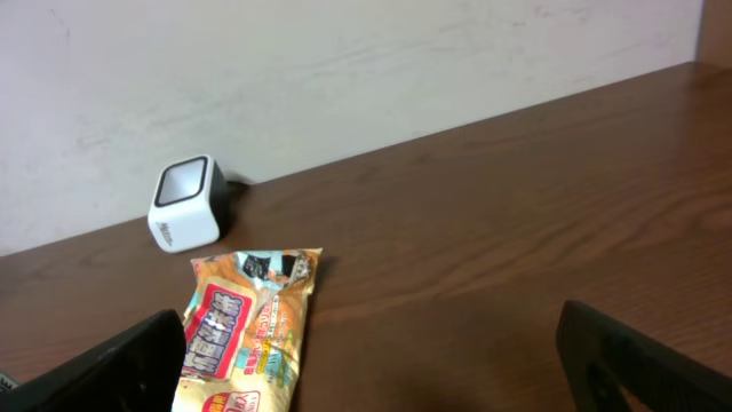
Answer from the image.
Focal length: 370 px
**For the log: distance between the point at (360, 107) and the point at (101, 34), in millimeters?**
368mm

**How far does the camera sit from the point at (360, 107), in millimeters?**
566mm

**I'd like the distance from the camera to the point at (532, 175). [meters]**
0.419m

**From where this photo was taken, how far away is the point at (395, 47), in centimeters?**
52.7cm

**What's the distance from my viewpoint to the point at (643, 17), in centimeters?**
52.9cm

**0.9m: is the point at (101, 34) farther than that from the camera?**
no

